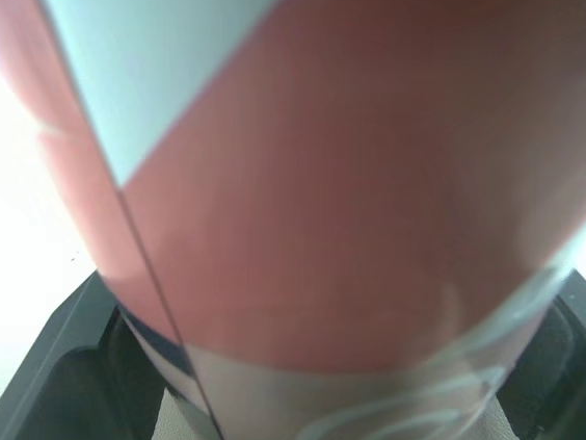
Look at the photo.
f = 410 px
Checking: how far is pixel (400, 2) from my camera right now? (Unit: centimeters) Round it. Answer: 4 centimeters
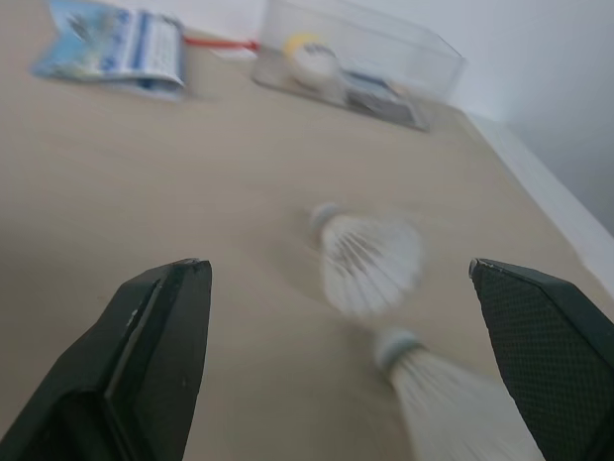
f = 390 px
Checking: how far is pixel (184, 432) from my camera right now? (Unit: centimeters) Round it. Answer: 7 centimeters
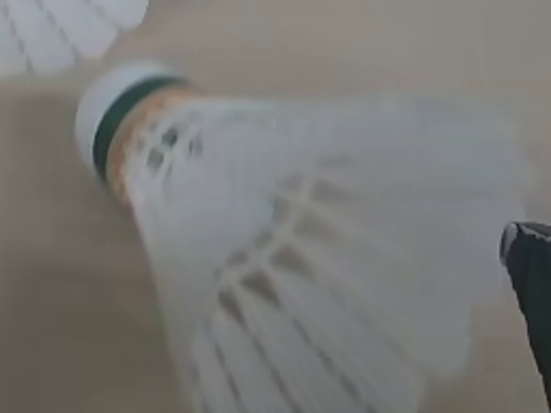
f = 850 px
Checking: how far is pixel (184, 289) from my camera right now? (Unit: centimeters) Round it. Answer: 12 centimeters
